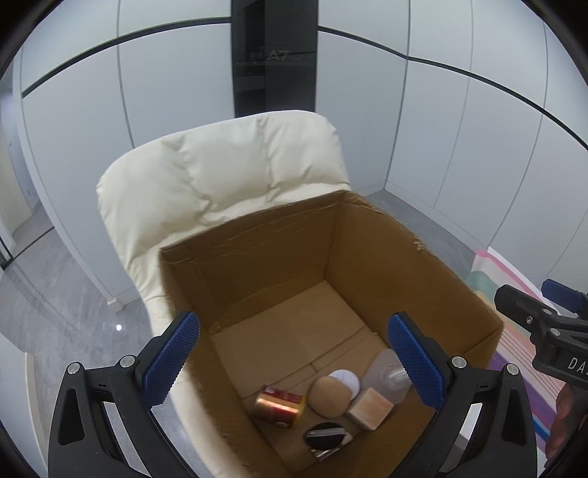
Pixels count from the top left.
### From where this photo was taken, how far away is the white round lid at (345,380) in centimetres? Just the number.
30.3

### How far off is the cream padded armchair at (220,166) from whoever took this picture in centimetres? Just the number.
38.7

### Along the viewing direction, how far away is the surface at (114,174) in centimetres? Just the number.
27.1

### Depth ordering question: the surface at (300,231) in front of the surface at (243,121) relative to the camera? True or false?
true

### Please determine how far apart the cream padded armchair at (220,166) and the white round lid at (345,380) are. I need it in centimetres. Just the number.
42.8

